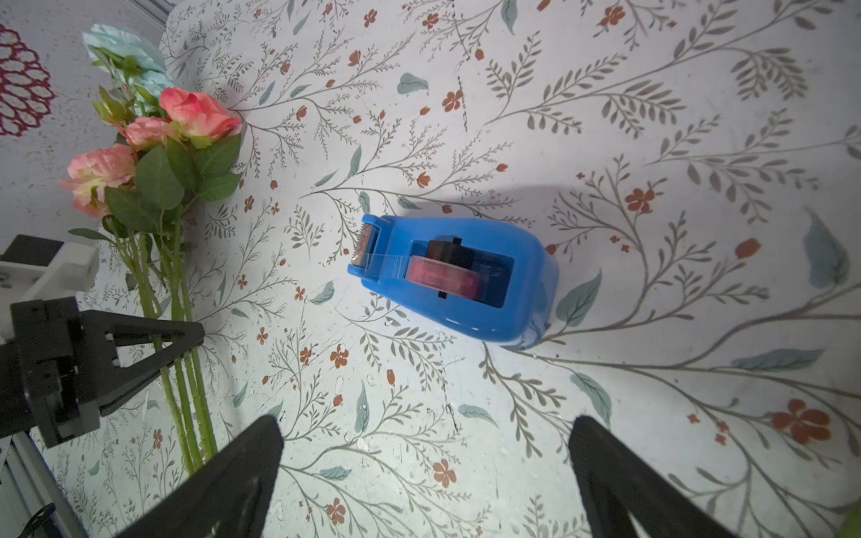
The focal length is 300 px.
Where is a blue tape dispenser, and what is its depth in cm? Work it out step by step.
Location: (471, 271)
Opposite edges: (440, 323), (471, 218)
Size in pixels = √((471 - 440)² + (323 - 218)²) = 109 px
Actual size ≈ 5.2 cm
Distance = focal length × actual size / size in pixels = 300 × 5.2 / 109 = 14.3 cm
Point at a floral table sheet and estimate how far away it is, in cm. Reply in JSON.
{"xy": [650, 129], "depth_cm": 16.6}
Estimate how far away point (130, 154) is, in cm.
31.2
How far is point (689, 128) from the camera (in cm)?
15.8
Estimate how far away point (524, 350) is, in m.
0.174
